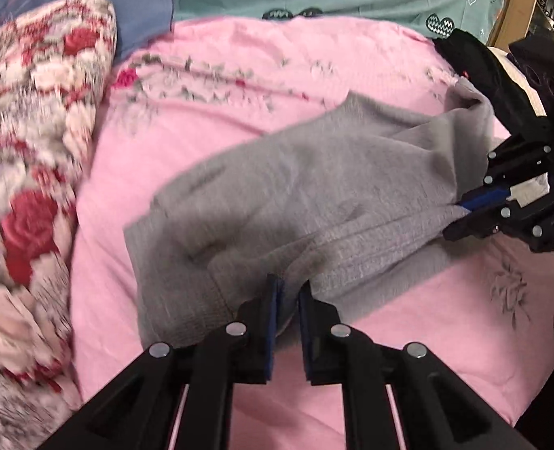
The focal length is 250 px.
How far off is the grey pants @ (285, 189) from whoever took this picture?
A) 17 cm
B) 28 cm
A
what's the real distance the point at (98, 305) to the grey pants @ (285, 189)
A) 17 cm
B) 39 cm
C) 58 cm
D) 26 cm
A
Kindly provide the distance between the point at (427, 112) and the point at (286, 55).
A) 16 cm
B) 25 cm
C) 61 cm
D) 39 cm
B
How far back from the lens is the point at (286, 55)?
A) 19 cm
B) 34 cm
B
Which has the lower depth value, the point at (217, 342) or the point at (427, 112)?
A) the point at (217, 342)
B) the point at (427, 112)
A
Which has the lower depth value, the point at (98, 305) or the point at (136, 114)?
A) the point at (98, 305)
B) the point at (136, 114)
A
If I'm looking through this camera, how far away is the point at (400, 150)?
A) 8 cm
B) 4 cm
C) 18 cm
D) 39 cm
C
